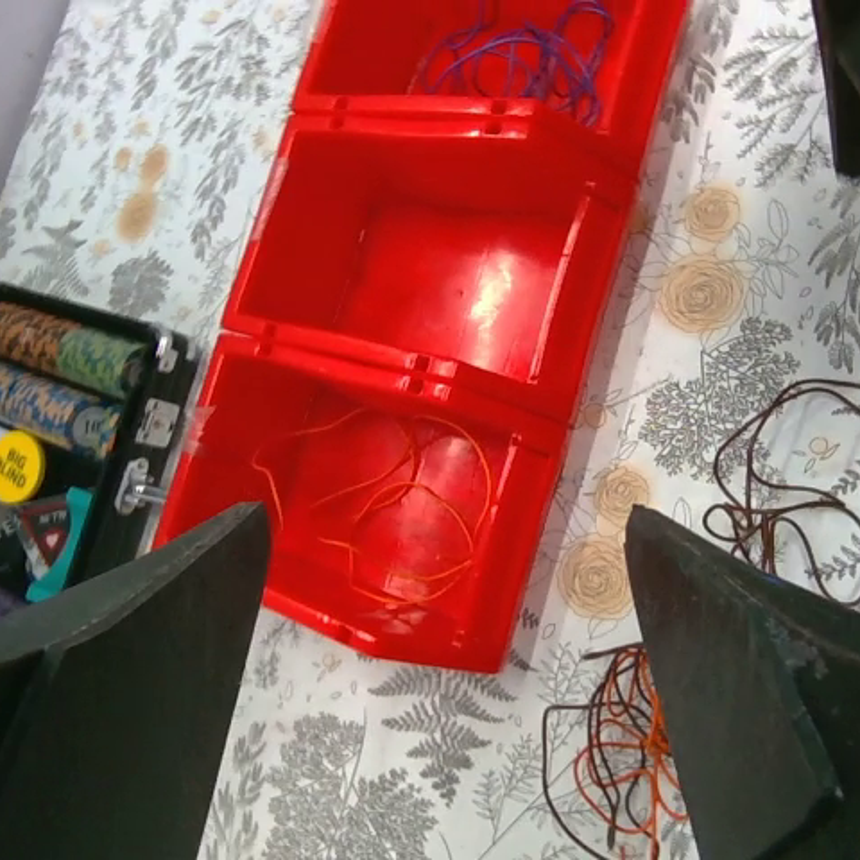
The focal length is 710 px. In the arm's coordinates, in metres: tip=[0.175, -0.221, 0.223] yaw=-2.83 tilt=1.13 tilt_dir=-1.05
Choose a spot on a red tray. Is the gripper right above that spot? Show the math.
Red tray: at (432, 389)
Going straight down, the gripper lands at: (625, 558)
Error right in the picture ≈ -0.066 m
Error up in the picture ≈ 0.070 m
Picture right, in the arm's axes = (cos(yaw), sin(yaw)) = (cos(-2.83), sin(-2.83)) = (-0.952, -0.307)
Picture up, in the arm's axes = (-sin(yaw), cos(yaw)) = (0.307, -0.952)
Move = error right * picture right + error up * picture up = -0.066 * (-0.952, -0.307) + 0.070 * (0.307, -0.952) = (0.084, -0.046) m
New position = tip + move = (0.175, -0.221) + (0.084, -0.046) = (0.259, -0.267) m
Length of the move = sqrt(0.084^2 + (-0.046)^2) = 0.096 m
Lined up (within 0.02 m)? 0.096 >= 0.02, so no
